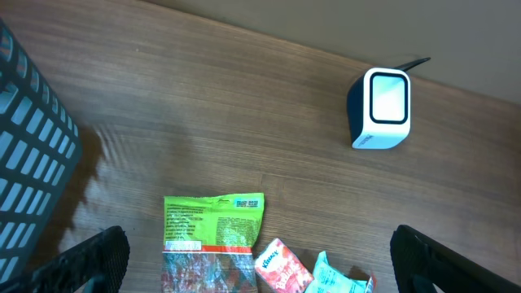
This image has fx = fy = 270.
### Suppose someone pokes the white barcode scanner at (378, 96) so it slides left in the picture; does it go toward the centre or away from the centre of the frame?
toward the centre

### If the white barcode scanner at (378, 96) were shoved to the right across the picture, would it head toward the middle or the edge?
the edge

